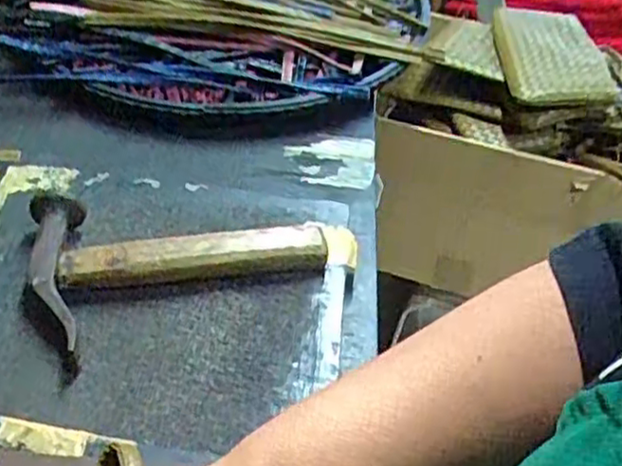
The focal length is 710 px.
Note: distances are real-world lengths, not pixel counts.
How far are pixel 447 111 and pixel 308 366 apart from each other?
530mm

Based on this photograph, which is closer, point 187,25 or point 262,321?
point 262,321

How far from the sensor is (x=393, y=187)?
2.881 ft

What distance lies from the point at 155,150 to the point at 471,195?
42.1cm

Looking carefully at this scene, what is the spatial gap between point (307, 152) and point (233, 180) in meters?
0.091

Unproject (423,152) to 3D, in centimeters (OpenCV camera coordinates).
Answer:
(13.1, -9.4, 84.6)

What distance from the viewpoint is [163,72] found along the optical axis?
26.54 inches

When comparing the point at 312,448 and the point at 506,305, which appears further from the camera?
the point at 506,305

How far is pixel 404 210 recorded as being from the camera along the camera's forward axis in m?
0.899

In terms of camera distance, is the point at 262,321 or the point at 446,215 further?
the point at 446,215

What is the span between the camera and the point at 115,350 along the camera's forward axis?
443 millimetres

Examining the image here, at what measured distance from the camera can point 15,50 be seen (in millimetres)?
656

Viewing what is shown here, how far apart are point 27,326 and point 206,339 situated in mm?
115

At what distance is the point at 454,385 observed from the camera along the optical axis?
28.3 cm

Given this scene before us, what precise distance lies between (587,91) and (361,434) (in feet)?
2.153

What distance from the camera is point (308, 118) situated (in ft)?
2.158

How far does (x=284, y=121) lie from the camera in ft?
2.134

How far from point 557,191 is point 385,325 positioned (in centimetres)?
33.0

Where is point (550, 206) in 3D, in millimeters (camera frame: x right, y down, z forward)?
(282, -32, 858)

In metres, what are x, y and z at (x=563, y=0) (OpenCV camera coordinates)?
(0.429, -0.396, 1.239)

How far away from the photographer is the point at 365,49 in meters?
0.719

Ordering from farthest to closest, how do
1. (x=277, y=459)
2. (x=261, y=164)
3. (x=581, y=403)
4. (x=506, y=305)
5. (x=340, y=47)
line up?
(x=340, y=47), (x=261, y=164), (x=506, y=305), (x=277, y=459), (x=581, y=403)

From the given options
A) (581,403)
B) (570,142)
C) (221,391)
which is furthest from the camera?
(570,142)
